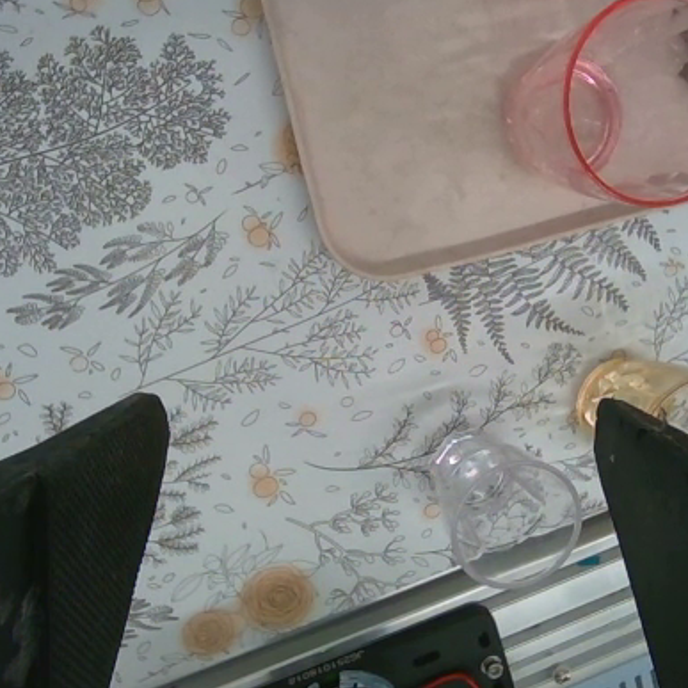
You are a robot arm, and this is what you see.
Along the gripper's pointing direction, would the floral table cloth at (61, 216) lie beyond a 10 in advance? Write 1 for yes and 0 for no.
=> 0
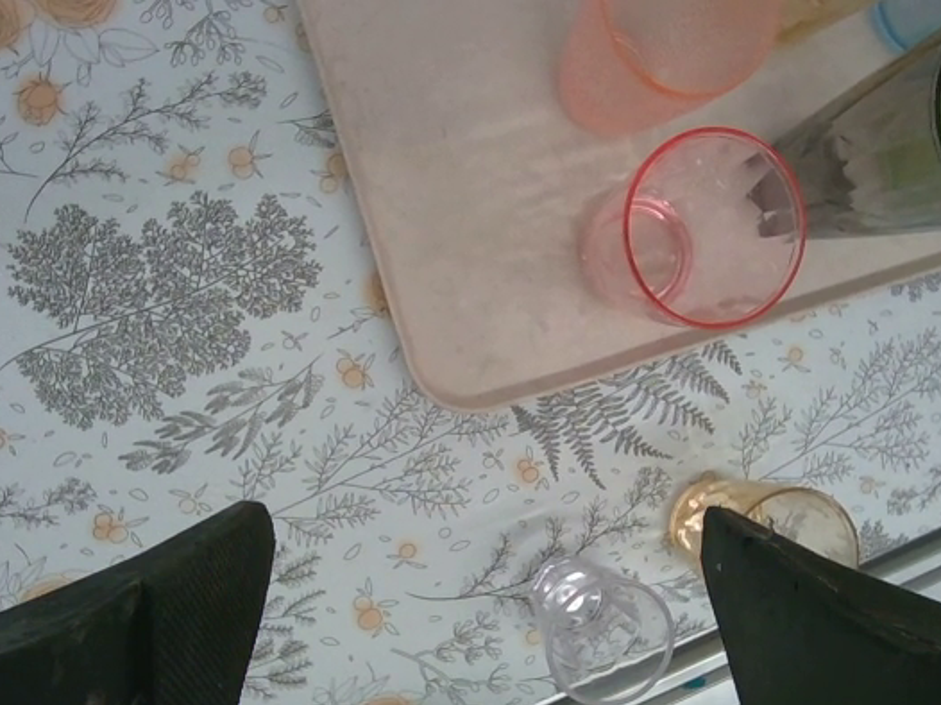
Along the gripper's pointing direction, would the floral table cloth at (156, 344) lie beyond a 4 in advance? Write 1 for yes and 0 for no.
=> 1
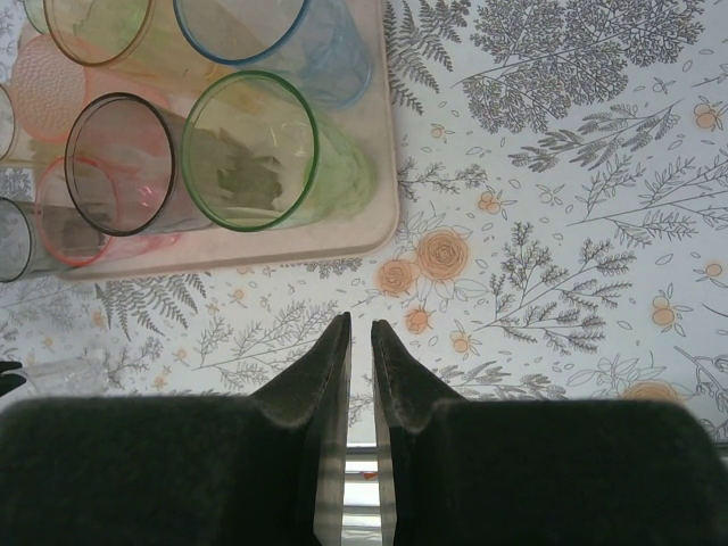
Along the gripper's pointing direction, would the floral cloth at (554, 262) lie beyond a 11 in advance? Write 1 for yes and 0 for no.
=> 0
